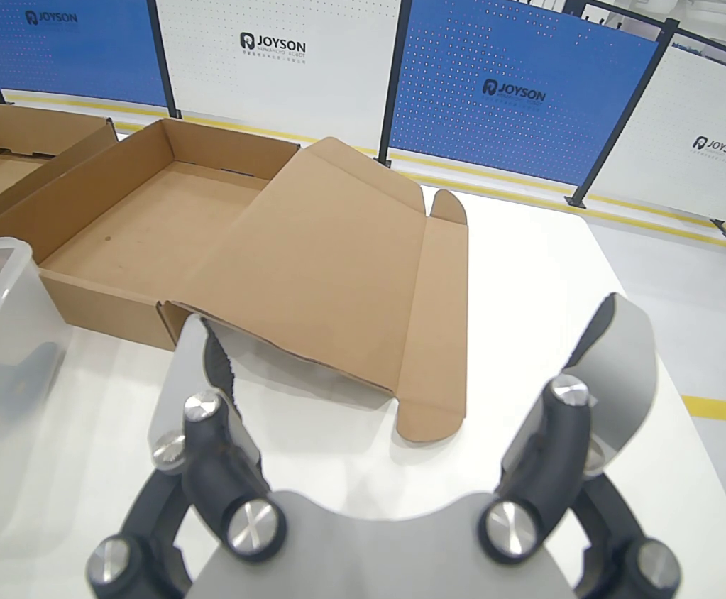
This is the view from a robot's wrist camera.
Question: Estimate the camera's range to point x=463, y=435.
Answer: Depth: 11.4 inches.

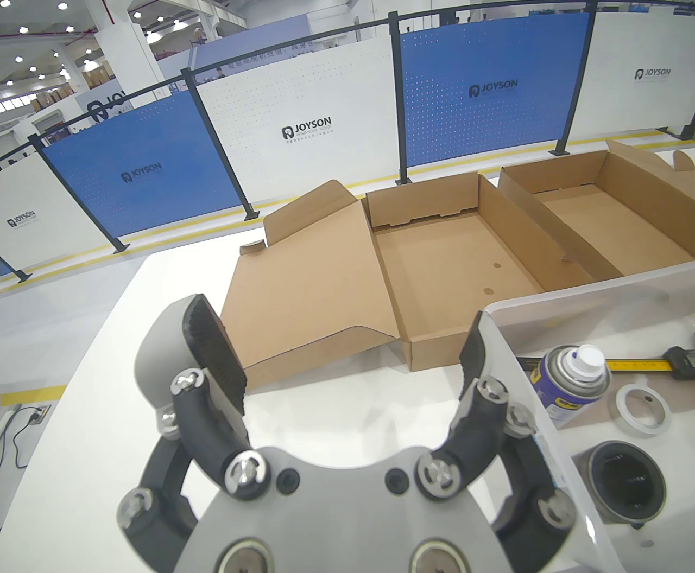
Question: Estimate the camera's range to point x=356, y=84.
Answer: Depth: 73.6 inches.

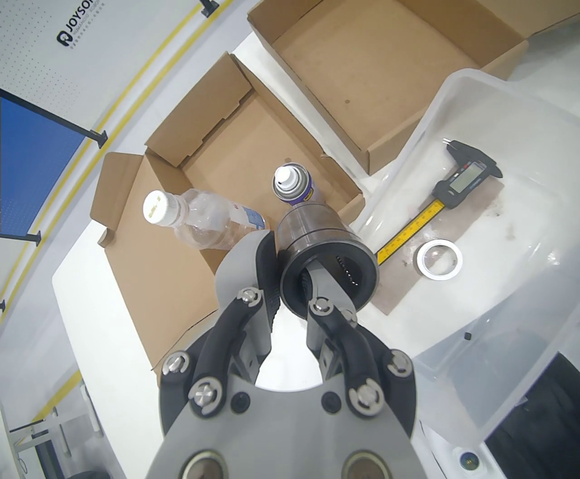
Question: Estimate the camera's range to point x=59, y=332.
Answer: Depth: 73.9 inches.

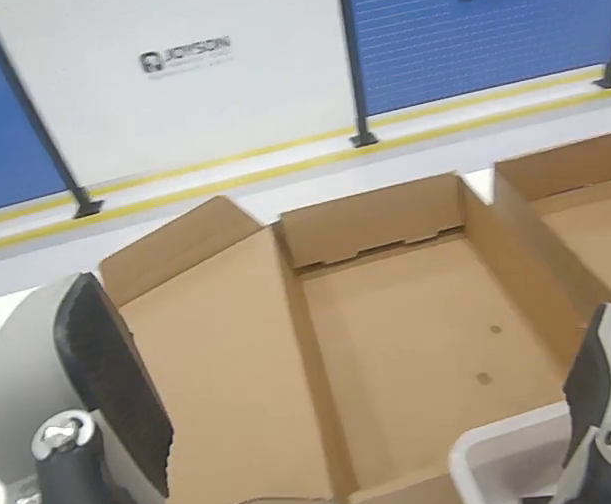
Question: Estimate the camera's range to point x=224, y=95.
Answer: Depth: 94.7 inches.

